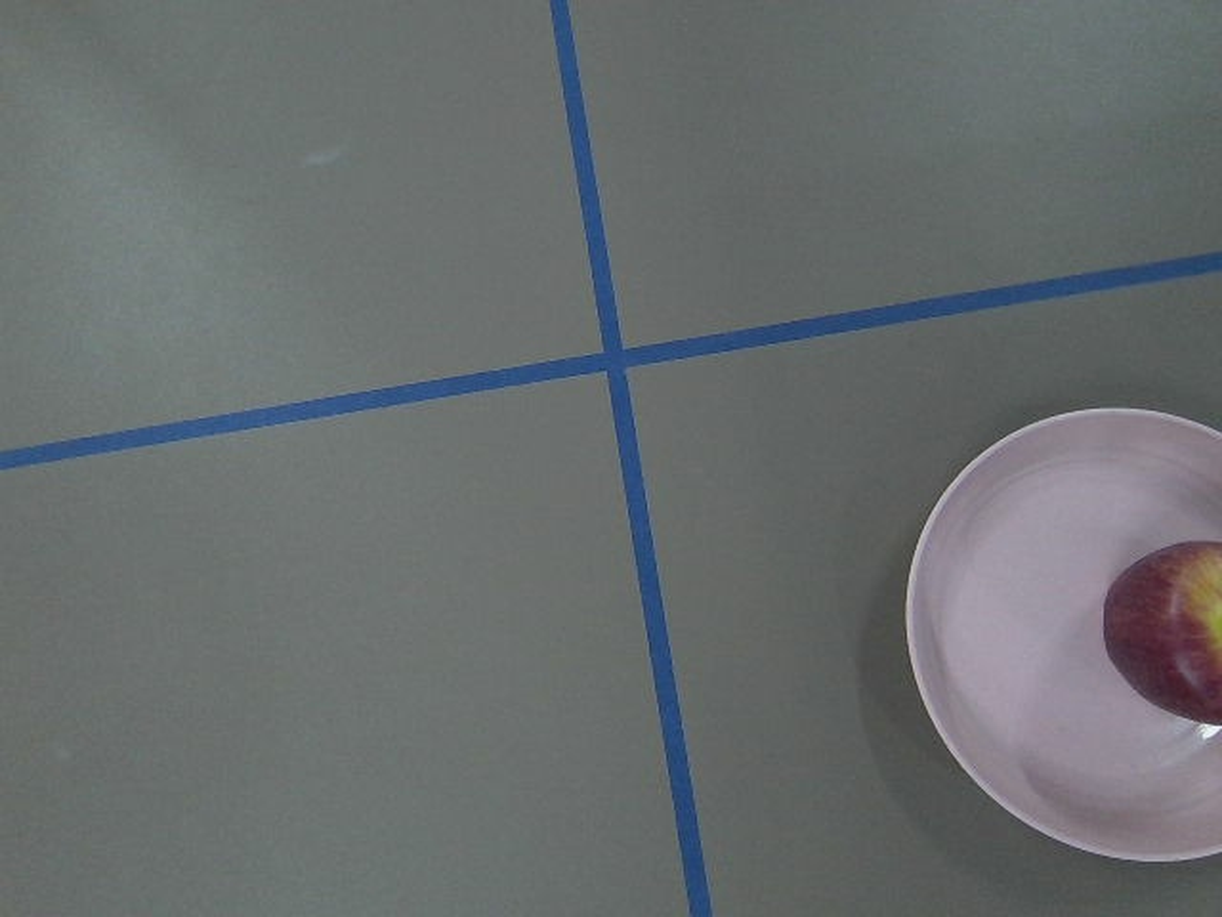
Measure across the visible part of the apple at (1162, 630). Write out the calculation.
True span ≈ 6.7 cm
Opposite edges: (1162, 549), (1162, 707)
Apparent span = 707 - 549 = 158 px
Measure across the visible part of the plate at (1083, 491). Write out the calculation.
True span ≈ 19.1 cm
Opposite edges: (1064, 415), (1064, 841)
Apparent span = 841 - 415 = 426 px
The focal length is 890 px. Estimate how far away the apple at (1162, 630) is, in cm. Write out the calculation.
Distance from the camera = focal length · true span / apparent span = 890 · 6.7 / 158 = 37.7 cm
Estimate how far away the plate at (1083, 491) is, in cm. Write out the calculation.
Distance from the camera = focal length · true span / apparent span = 890 · 19.1 / 426 = 39.9 cm
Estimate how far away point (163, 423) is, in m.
0.477
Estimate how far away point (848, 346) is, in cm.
45.6
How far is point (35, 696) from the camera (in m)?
0.457
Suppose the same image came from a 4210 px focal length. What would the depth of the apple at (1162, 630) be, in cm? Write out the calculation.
Distance from the camera = focal length · true span / apparent span = 4210 · 6.7 / 158 = 178.5 cm
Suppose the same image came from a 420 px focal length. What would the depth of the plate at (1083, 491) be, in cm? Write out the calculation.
Distance from the camera = focal length · true span / apparent span = 420 · 19.1 / 426 = 18.8 cm
